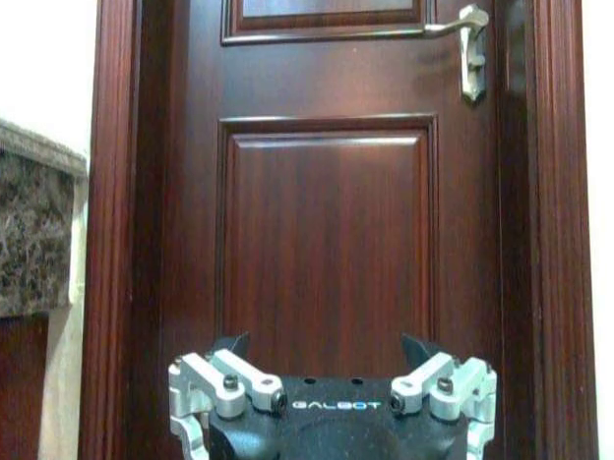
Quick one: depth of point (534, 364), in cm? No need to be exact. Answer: Looks like 50 centimetres.
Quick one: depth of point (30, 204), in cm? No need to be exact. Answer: Looks like 49 centimetres.
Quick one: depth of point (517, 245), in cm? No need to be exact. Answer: Looks like 55 centimetres.
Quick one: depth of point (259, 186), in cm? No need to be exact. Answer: Looks like 66 centimetres.
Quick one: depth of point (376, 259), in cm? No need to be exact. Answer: Looks like 63 centimetres.
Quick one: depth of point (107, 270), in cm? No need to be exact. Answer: Looks like 55 centimetres.
